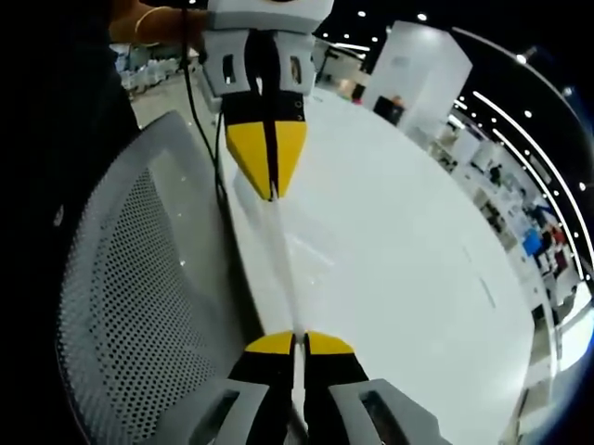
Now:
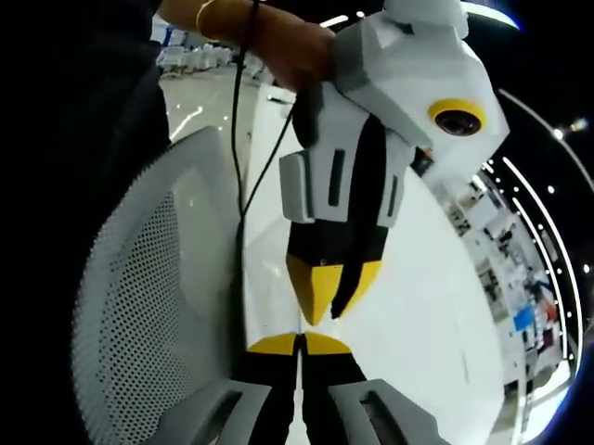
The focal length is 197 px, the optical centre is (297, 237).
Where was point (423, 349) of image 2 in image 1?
[440, 276]
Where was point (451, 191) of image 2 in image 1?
[429, 133]
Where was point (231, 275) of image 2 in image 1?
[224, 240]
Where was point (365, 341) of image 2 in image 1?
[376, 275]
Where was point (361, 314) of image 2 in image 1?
[364, 250]
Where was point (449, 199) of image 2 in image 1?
[430, 142]
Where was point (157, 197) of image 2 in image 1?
[136, 174]
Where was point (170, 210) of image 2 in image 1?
[150, 187]
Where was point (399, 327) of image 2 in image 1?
[408, 257]
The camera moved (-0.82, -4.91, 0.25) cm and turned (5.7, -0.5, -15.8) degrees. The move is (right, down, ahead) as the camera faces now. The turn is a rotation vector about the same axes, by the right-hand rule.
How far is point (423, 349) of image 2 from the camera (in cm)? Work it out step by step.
Same point in image 1: (440, 276)
Lens distortion: too large to triangulate
Depth by eye ≈ 30.6 cm
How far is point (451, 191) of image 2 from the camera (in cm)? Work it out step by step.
Same point in image 1: (429, 133)
Lens distortion: too large to triangulate
Depth by eye ≈ 185.8 cm
